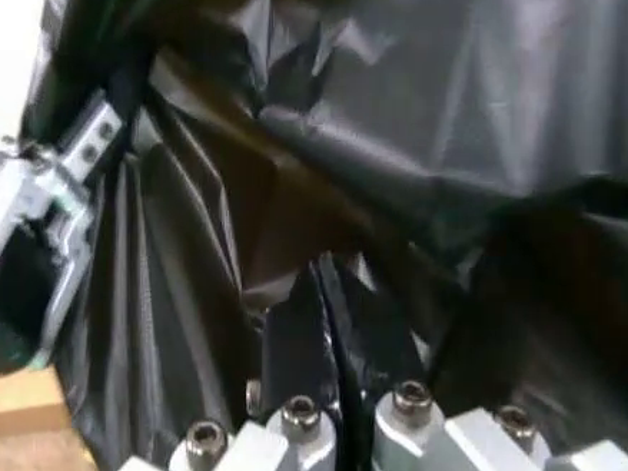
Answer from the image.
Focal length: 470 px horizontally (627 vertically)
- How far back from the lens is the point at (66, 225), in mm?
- 175 mm
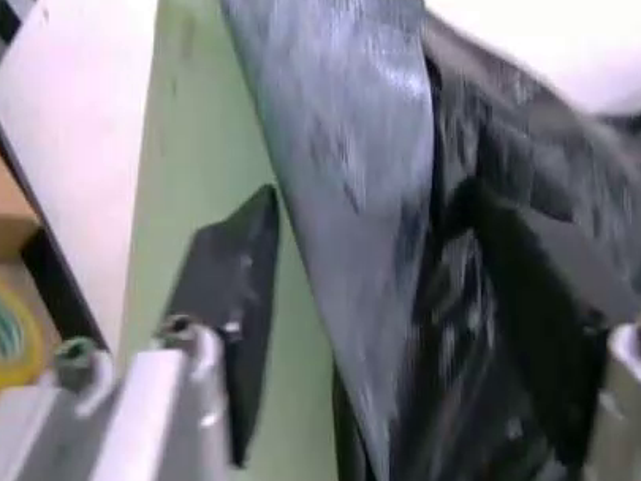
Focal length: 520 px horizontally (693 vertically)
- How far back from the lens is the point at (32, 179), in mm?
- 713 mm
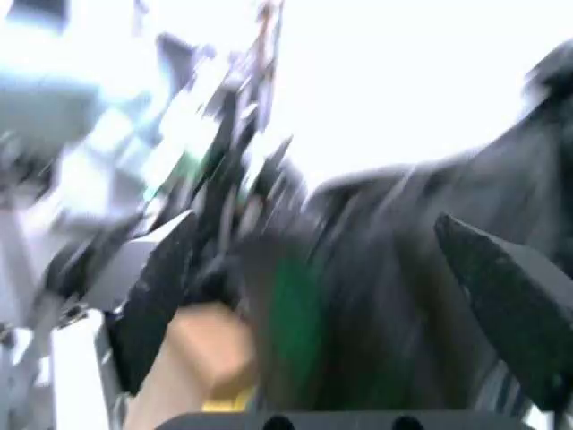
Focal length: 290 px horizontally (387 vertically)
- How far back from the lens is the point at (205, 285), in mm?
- 1061 mm
